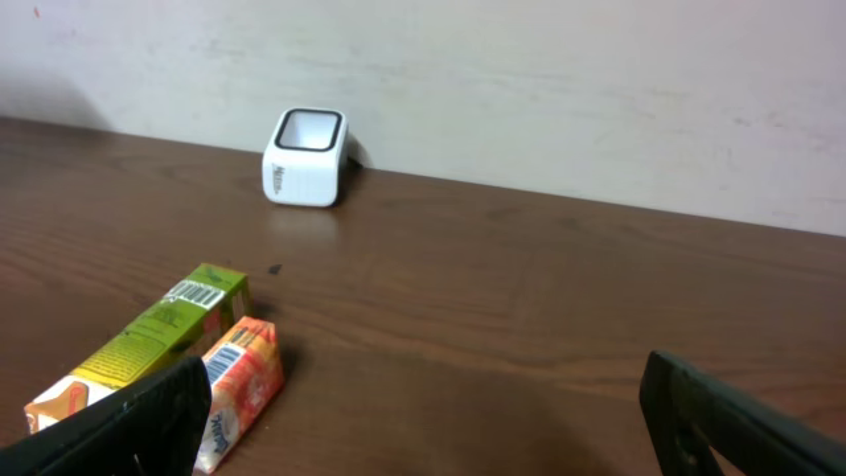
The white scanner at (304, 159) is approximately 9 cm in width.
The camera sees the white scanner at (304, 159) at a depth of 48 cm.
